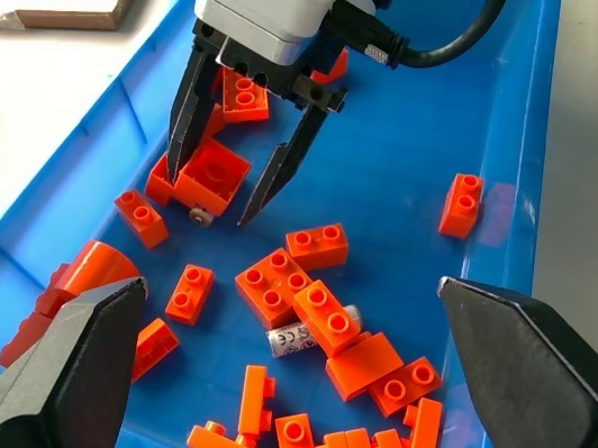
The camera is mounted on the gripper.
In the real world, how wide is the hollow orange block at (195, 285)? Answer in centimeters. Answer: 1.6
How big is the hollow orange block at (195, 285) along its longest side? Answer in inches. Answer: 1.1
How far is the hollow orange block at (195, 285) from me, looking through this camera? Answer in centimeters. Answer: 22.0
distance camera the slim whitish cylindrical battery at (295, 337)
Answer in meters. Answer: 0.201
